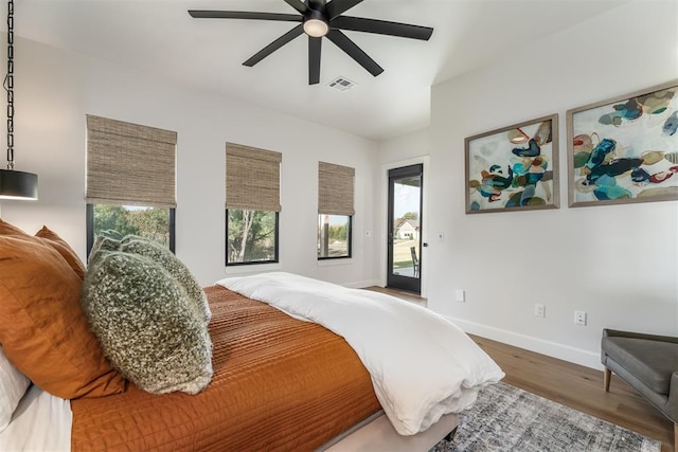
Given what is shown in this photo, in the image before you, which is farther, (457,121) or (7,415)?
(457,121)

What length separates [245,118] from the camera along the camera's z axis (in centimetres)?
386

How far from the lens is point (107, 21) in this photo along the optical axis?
7.64 ft

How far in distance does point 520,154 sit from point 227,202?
323 cm

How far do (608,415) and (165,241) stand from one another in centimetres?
394

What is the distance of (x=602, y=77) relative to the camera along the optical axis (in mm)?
2350

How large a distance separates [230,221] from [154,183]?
0.96 meters

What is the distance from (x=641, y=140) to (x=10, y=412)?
3463mm

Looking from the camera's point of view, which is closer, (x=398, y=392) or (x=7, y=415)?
(x=7, y=415)

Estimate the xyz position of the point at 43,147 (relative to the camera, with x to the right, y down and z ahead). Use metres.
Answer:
(-2.60, -0.69, 2.63)

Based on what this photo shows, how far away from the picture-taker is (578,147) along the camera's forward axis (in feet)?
7.97

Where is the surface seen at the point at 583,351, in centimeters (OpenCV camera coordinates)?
(196, 101, 240)

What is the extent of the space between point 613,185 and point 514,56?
4.86 feet

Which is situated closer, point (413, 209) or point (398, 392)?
point (398, 392)

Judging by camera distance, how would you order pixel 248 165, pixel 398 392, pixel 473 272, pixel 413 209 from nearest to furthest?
pixel 398 392
pixel 473 272
pixel 248 165
pixel 413 209

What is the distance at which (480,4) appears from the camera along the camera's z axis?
2.17 m

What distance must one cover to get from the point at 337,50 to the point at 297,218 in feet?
7.64

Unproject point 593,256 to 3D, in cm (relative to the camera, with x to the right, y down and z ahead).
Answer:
(203, 24, 237)

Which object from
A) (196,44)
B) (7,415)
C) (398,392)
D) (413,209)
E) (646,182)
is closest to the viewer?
(7,415)

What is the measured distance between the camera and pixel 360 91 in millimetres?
3521

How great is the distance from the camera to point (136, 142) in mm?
3061

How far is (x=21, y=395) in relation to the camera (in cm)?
77

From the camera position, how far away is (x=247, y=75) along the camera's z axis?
10.4 ft
